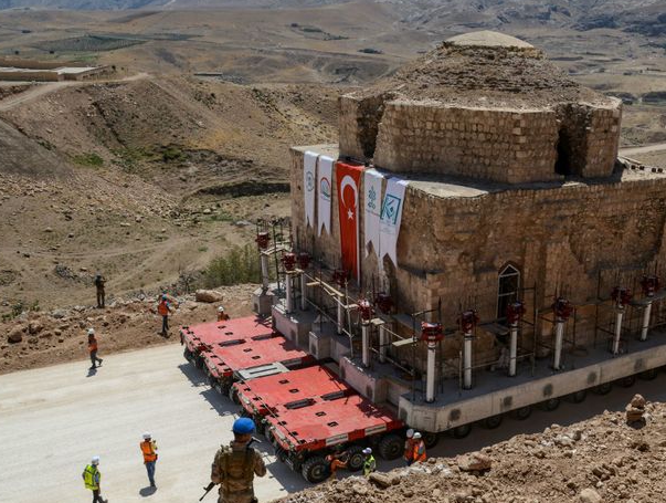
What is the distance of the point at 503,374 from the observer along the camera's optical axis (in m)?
19.1

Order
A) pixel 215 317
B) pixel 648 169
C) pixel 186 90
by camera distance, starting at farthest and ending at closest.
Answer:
1. pixel 186 90
2. pixel 215 317
3. pixel 648 169

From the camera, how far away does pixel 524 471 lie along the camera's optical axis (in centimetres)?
1305

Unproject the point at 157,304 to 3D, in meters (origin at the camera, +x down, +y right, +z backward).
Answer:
(1.86, -6.07, -27.14)

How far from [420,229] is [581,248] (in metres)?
4.60

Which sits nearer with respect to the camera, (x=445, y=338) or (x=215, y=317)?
(x=445, y=338)

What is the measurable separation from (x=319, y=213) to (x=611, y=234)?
867 centimetres

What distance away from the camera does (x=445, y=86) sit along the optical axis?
2095 centimetres

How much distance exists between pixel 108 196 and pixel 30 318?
26.5m

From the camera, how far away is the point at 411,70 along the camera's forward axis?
73.8 ft

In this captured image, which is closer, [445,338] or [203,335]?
[445,338]

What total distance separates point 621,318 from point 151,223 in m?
34.9

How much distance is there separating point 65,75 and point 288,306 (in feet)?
180

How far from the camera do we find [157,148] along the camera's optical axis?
60.0m

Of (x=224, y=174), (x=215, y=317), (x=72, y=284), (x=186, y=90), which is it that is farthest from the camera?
(x=186, y=90)

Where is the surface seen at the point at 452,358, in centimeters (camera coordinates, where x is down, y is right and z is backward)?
(265, 295, -1879)

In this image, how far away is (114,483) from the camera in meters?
16.8

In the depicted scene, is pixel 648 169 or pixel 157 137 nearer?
pixel 648 169

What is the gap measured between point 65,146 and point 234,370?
4004 centimetres

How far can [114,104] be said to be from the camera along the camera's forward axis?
205 ft

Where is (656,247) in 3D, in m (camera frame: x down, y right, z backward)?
(-0.14, 9.09, -21.10)

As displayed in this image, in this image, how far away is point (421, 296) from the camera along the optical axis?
18.6 metres

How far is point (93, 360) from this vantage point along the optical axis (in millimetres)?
22914
